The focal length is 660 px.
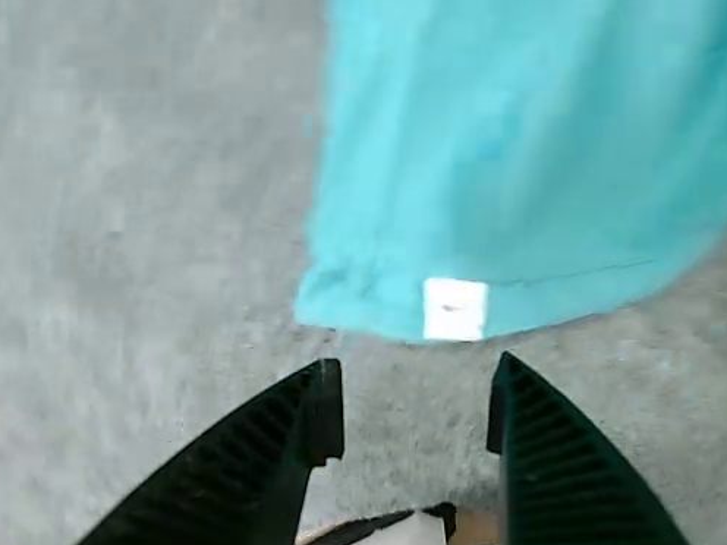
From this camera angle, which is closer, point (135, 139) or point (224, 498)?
point (224, 498)

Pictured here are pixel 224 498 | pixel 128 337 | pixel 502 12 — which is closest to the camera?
pixel 224 498

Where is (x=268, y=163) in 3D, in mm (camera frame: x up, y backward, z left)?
(29, -179, 25)

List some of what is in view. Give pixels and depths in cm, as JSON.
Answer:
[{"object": "white tag", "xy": [455, 308], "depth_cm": 19.2}]

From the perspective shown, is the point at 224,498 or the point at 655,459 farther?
the point at 655,459

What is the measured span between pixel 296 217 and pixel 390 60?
4.8cm

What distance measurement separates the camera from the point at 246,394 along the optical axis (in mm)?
205

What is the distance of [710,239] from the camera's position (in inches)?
7.26

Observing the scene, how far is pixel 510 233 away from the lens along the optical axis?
0.185 meters

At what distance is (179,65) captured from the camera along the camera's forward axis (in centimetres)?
17.1

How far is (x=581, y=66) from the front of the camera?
17.0 cm

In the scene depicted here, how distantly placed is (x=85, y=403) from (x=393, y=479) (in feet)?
0.324

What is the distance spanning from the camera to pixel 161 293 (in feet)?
0.635

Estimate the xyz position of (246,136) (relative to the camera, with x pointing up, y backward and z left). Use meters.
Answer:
(0.036, -0.177, 0.031)

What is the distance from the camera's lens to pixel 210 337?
19.8 cm

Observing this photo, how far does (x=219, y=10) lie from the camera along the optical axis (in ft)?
0.544

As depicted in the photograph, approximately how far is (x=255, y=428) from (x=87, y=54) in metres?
0.114

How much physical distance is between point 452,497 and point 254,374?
2.97 inches
